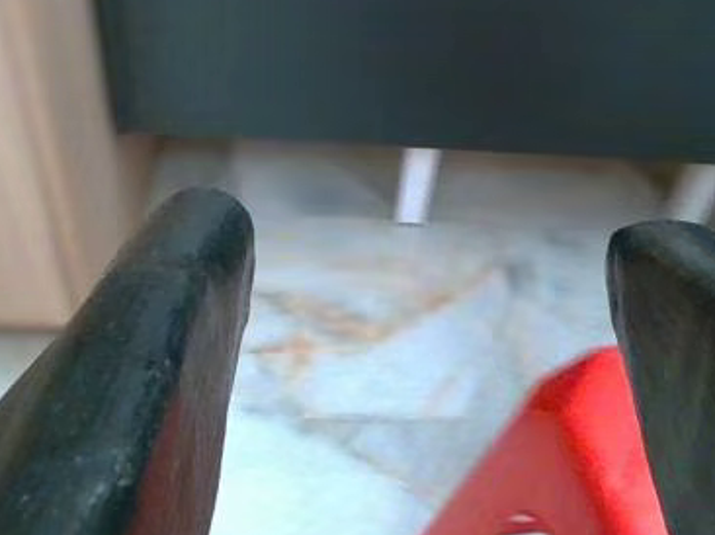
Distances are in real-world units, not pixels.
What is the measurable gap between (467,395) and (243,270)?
88.7 centimetres

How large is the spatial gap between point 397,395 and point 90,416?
0.90 metres

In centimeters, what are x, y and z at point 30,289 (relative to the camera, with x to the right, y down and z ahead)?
(-32.8, 2.1, 81.6)

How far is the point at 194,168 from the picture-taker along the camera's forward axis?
117.8 centimetres

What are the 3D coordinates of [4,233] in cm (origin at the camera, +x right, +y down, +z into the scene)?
(-32.9, -3.3, 75.3)

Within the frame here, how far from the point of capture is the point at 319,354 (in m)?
0.98

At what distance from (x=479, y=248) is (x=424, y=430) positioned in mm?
305

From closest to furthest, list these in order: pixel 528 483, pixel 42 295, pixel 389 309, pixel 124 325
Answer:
pixel 124 325 → pixel 528 483 → pixel 42 295 → pixel 389 309

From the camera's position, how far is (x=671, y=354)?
8.5 centimetres

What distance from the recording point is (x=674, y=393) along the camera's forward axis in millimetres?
85

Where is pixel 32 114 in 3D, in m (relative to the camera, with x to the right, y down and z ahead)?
(-0.265, -0.126, 0.650)

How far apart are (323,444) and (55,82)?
0.47 metres

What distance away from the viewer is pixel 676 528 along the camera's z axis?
8.7 cm

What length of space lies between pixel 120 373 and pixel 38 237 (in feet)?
2.46

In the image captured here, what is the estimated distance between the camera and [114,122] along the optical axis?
86.7cm

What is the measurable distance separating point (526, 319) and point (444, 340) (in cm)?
11.7

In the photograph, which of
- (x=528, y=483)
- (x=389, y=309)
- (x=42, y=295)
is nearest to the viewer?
(x=528, y=483)

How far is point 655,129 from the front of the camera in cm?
89.7

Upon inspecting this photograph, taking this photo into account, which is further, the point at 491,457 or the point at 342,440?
the point at 342,440

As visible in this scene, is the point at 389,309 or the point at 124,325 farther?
the point at 389,309

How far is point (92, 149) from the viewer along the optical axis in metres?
0.80

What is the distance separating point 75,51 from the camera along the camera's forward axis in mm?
719
